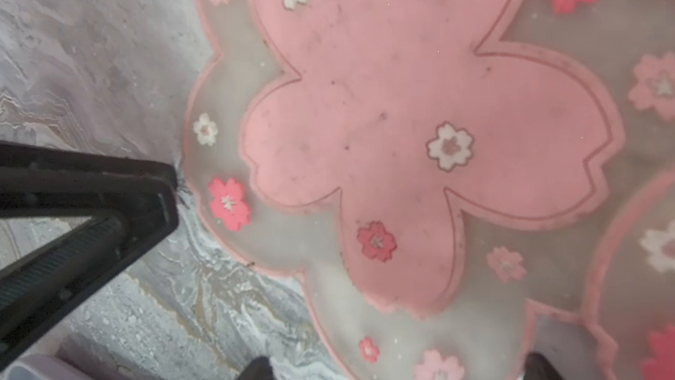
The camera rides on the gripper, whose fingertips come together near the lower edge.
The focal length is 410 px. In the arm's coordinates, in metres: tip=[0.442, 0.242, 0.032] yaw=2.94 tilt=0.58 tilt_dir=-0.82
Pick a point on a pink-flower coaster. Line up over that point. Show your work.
Pink-flower coaster: pixel (408, 73)
Where the gripper would land: (418, 340)
Error right in the image ≈ -0.002 m
Error up in the image ≈ 0.064 m
Image right, in the arm's axes = (cos(yaw), sin(yaw)) = (cos(2.94), sin(2.94)) = (-0.980, 0.200)
Image up, in the arm's axes = (-sin(yaw), cos(yaw)) = (-0.200, -0.980)
Move = error right × image right + error up × image up = -0.002 × (-0.980, 0.200) + 0.064 × (-0.200, -0.980) = (-0.011, -0.063) m
Target = tip + move = (0.442, 0.242) + (-0.011, -0.063) = (0.431, 0.179) m
Distance to move = √((-0.011)² + (-0.063)²) = 0.064 m
Already lined up (within 0.02 m)? 0.064 ≥ 0.02, so no
